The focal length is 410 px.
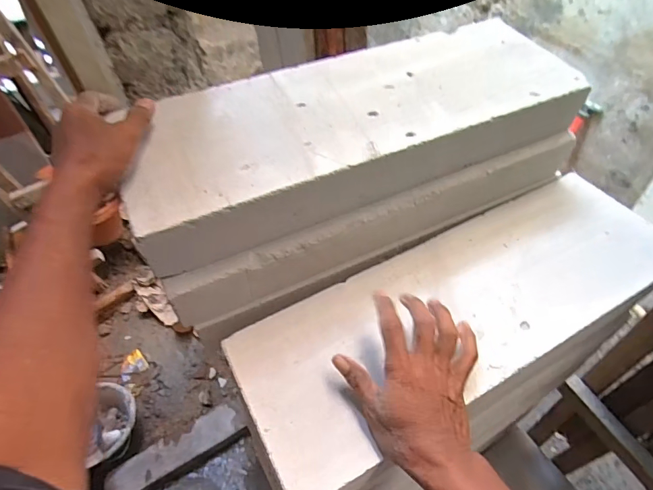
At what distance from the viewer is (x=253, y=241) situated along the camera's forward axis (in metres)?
0.438

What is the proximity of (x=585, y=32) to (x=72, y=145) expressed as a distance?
1.745 meters

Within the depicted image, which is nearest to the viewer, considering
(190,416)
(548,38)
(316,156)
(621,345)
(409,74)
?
(316,156)

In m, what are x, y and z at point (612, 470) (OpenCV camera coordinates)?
(0.864, 0.681, 1.247)

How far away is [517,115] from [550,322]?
0.247 metres

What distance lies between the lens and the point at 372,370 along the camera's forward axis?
0.445 metres

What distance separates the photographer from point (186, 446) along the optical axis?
4.264 feet

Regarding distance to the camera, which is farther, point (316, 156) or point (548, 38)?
point (548, 38)

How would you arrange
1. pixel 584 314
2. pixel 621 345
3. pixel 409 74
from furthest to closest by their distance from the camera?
1. pixel 621 345
2. pixel 409 74
3. pixel 584 314

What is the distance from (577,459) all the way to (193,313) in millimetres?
1034

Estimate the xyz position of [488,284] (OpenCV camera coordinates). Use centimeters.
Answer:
(20.3, 5.0, 52.0)

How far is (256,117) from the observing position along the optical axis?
469mm

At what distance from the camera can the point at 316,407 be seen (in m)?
0.420

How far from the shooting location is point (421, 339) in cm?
40.2

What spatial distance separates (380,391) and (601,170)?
1.712m

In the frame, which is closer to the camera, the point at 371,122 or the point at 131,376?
the point at 371,122

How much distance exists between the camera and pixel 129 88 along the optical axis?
49.7 cm

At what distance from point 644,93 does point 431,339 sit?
1534 millimetres

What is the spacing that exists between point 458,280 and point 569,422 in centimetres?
74.7

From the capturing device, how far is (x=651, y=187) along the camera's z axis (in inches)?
52.20

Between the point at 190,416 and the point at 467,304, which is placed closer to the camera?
the point at 467,304

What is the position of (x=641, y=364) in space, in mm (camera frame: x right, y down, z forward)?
(549, 207, 719)

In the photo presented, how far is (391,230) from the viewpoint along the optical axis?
0.517 meters
